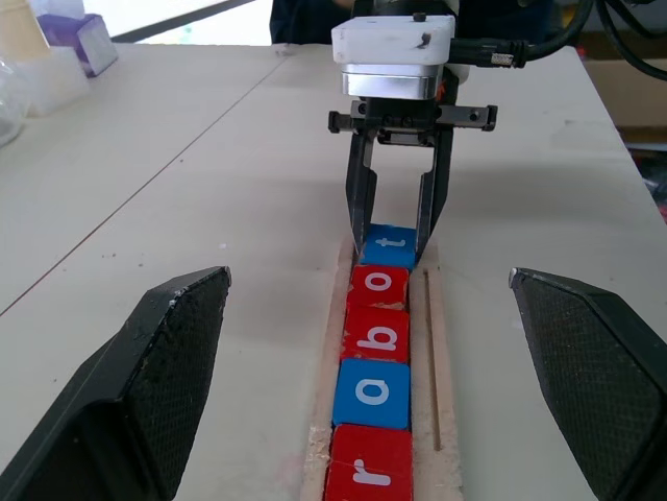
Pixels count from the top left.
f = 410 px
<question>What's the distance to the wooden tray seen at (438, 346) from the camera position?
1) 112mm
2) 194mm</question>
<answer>2</answer>
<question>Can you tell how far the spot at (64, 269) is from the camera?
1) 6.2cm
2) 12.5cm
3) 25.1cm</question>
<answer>3</answer>
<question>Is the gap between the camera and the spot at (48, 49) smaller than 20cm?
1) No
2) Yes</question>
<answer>1</answer>
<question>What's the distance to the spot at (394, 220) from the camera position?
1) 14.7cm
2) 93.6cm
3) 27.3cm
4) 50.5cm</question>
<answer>3</answer>
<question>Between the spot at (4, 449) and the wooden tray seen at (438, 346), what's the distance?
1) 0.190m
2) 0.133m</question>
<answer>1</answer>
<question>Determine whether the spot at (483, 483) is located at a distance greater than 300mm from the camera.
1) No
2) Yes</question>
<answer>1</answer>
